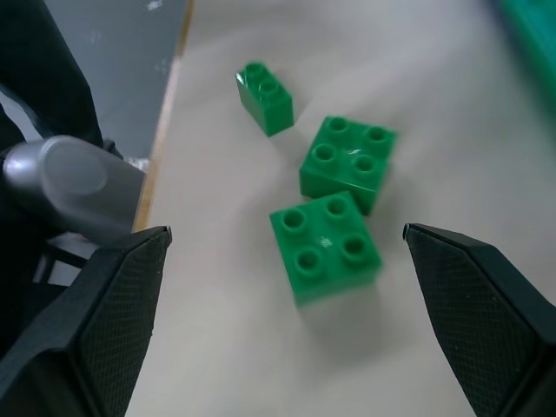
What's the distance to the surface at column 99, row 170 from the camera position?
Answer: about 33.0 centimeters
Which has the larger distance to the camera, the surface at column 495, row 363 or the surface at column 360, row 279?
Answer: the surface at column 360, row 279
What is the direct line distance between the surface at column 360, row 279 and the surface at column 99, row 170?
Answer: about 29.3 centimeters
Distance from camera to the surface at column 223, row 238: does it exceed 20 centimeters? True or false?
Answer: false
